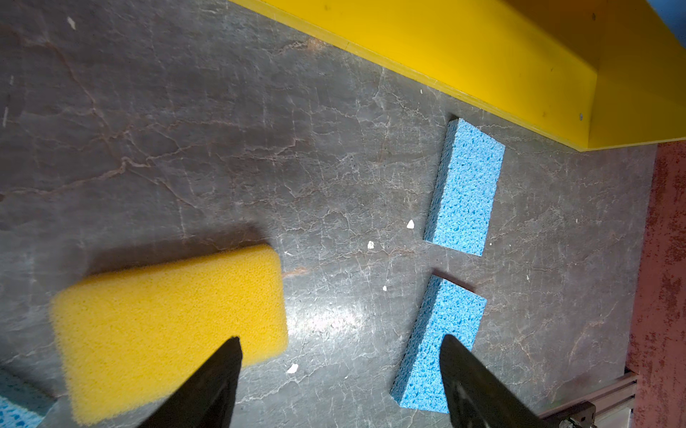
how far the spot at pixel (453, 100) from the spot at pixel (91, 19)
Answer in cm.
roughly 28.4 cm
i need the depth for the spot at pixel (453, 100)
Answer in cm.
Its depth is about 25.2 cm.
Along the viewing direction, how far away is the spot at pixel (497, 366)? Answer in cm.
Roughly 31.0 cm from the viewpoint.
